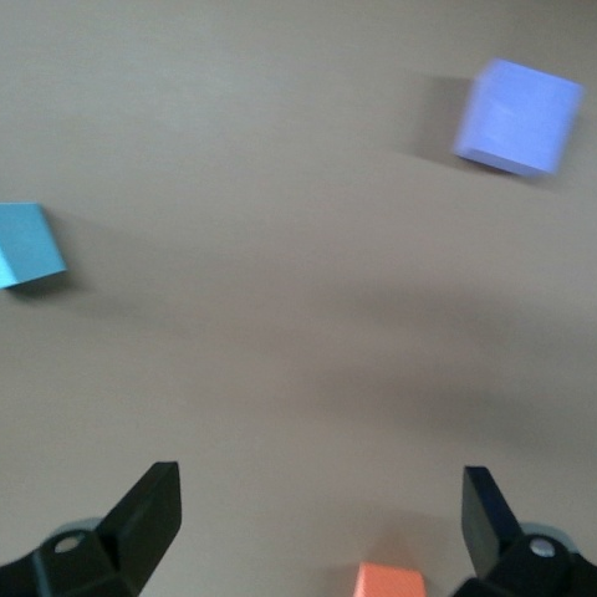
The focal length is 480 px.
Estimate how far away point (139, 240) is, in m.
0.40
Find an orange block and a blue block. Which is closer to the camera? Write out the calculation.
Orange block: pixel (411, 578), depth ~ 46.5 cm
Blue block: pixel (8, 248), depth ~ 34.9 cm
Comparison: 34.9 < 46.5
Closer: blue block
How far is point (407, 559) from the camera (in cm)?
46.3
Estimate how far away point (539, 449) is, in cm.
43.7
